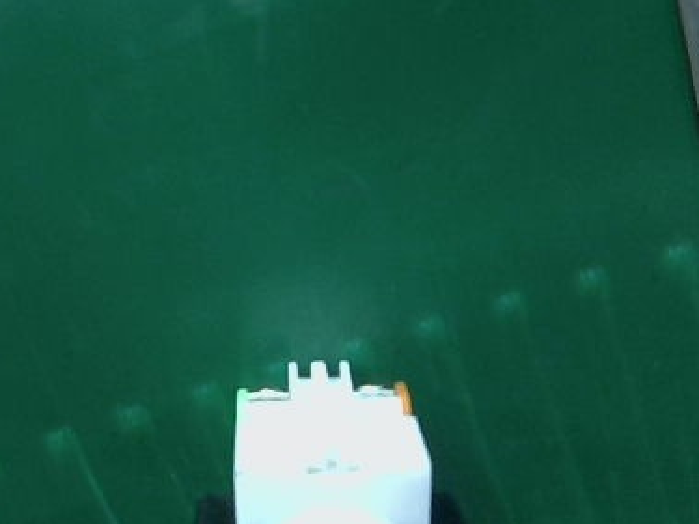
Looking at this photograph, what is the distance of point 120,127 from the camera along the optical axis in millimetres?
144

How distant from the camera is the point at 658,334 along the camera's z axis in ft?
0.540

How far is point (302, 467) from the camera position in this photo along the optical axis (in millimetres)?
142

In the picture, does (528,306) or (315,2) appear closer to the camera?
(315,2)

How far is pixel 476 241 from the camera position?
15.6 centimetres

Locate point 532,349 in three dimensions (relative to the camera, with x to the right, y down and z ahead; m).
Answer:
(0.033, 0.016, 0.164)

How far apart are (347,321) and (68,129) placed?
6.1cm

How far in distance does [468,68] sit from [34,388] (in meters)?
0.098

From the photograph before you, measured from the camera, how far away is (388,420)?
152 millimetres

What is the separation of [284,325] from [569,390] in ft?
0.180

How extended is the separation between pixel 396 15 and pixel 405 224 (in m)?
0.036

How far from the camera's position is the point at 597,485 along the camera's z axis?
175 millimetres

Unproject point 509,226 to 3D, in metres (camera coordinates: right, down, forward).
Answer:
(0.028, -0.006, 0.155)

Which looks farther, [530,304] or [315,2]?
[530,304]

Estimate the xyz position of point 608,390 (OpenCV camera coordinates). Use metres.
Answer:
(0.048, 0.024, 0.168)

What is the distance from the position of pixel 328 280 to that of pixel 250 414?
0.028m

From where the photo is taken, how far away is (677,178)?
0.507 ft

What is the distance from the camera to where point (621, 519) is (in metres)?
0.178

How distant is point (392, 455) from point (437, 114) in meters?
0.057

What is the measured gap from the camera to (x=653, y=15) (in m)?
0.144
